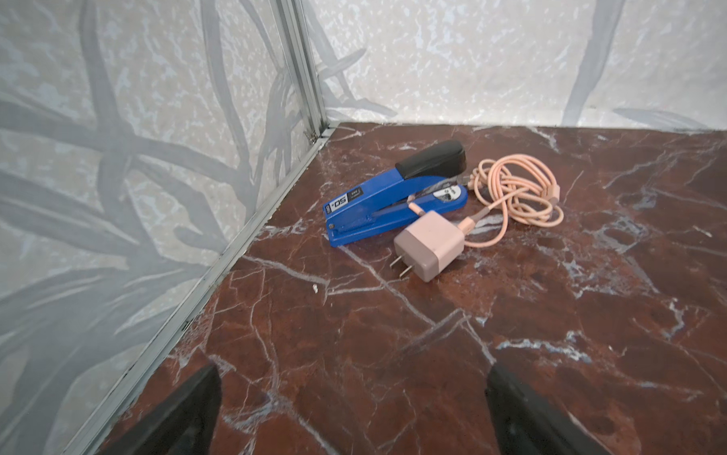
the depth at the blue stapler at (386, 202)? No need to be exact. Write numbers in words. Two hundred sixty-two millimetres.
If I'm looking through this camera, how far away is the pink charger at (428, 245)? No need to be exact. Write numbers in words. Two hundred twenty-five millimetres.
Distance of point (344, 34) from camera < 830 millimetres? Yep.
How far off is point (174, 191) from whoever took this picture? No need to be exact. Write numbers in words. Two hundred ninety-one millimetres.
Given 300 millimetres, is point (325, 311) nearer the camera than that? Yep.
how far away is point (488, 253) from the camera in this shot
No need to be exact. Write numbers in words. Two hundred forty-seven millimetres.
Between point (454, 373) and point (503, 260), which is nearer the lens? Point (454, 373).
